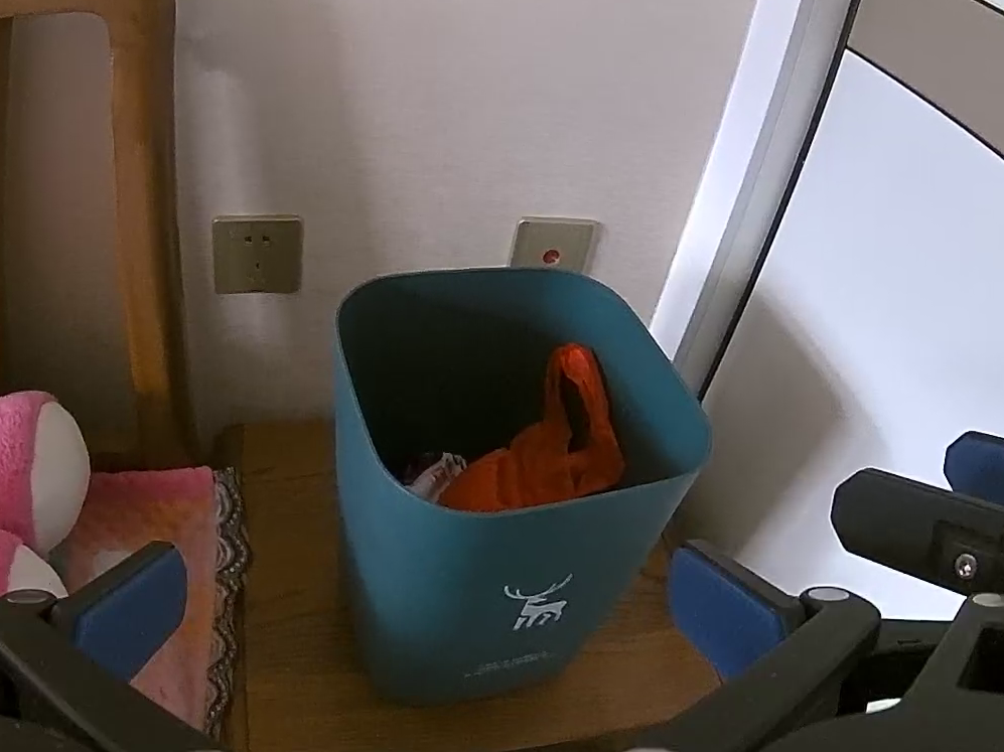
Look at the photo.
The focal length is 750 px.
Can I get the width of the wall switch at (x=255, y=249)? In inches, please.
3.4 inches

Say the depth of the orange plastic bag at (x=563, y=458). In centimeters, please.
61.2 centimeters

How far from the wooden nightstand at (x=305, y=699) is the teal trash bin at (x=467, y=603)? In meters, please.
0.224 meters

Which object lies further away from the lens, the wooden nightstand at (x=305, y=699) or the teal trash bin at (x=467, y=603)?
the wooden nightstand

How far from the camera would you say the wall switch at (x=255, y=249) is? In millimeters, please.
696 millimeters

